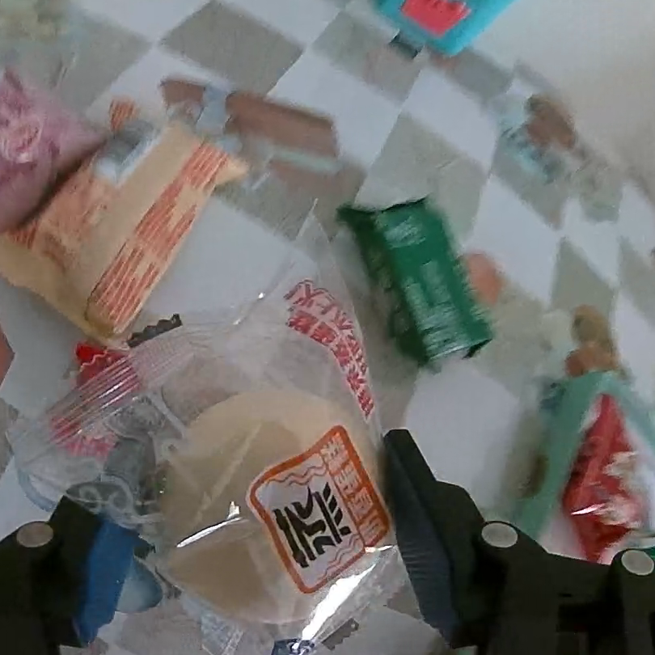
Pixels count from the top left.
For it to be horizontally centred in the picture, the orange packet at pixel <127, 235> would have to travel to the right.
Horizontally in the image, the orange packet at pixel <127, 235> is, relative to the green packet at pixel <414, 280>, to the left.
